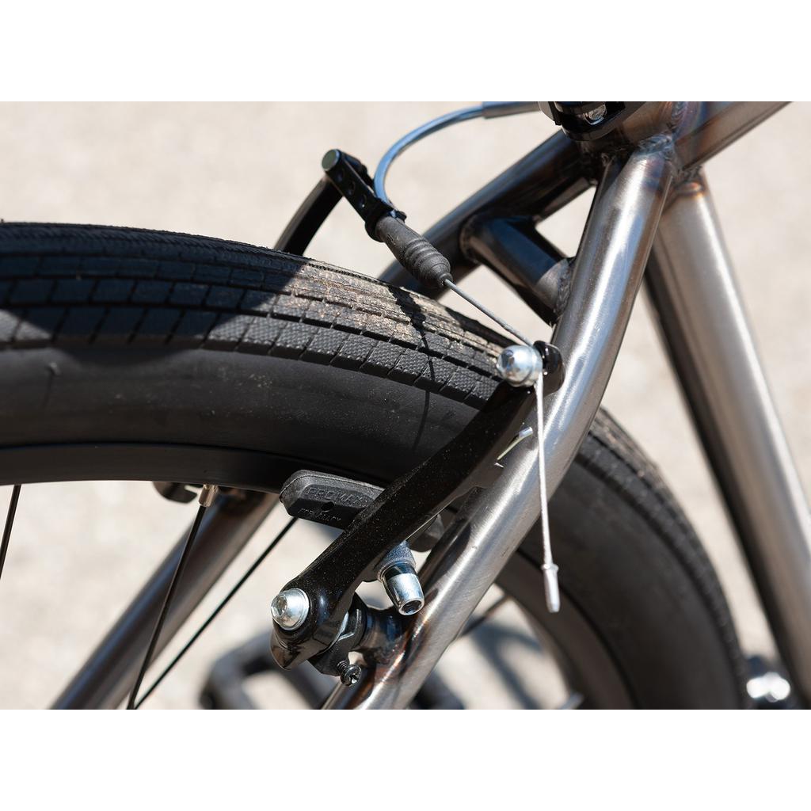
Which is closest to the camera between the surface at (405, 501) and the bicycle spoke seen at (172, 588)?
The surface at (405, 501)
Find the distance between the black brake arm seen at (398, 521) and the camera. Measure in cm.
Approximately 43.7 cm
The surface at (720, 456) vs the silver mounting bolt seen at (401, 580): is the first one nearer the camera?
No
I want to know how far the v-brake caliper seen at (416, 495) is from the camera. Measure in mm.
Approximately 435 mm
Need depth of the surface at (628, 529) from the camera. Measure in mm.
Approximately 555 mm
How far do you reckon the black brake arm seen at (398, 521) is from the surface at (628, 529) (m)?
Approximately 0.143 m
